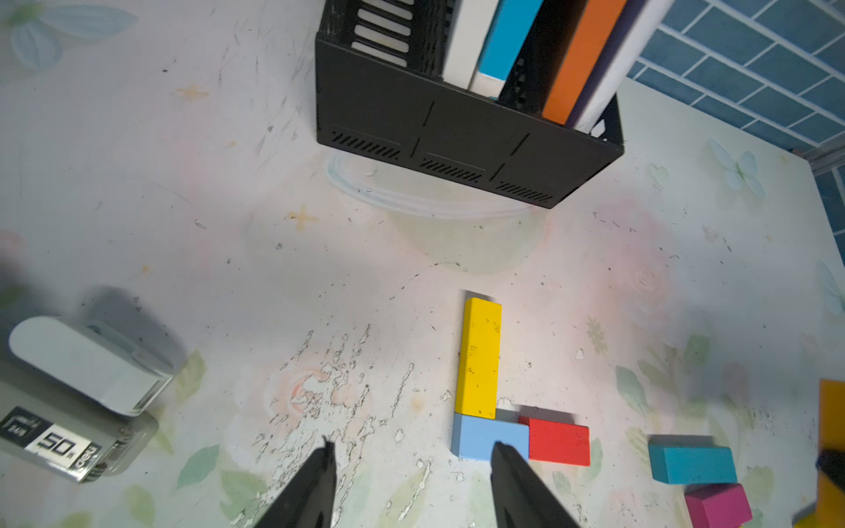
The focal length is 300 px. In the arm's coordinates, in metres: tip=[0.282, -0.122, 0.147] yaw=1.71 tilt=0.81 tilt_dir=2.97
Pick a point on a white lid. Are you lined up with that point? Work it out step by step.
White lid: pixel (81, 363)
Where the gripper would land if lowered straight down: (358, 403)
Error right in the picture ≈ -0.153 m
Error up in the picture ≈ 0.025 m
Picture right, in the arm's axes = (cos(yaw), sin(yaw)) = (cos(1.71), sin(1.71)) = (-0.139, 0.990)
Picture up, in the arm's axes = (-sin(yaw), cos(yaw)) = (-0.990, -0.139)
Move = error right × picture right + error up × picture up = -0.153 × (-0.139, 0.990) + 0.025 × (-0.990, -0.139) = (-0.003, -0.155) m
New position = tip + move = (0.282, -0.122) + (-0.003, -0.155) = (0.279, -0.277) m
Distance to move = √((-0.003)² + (-0.155)²) = 0.155 m
Lined up (within 0.02 m)? 0.155 ≥ 0.02, so no
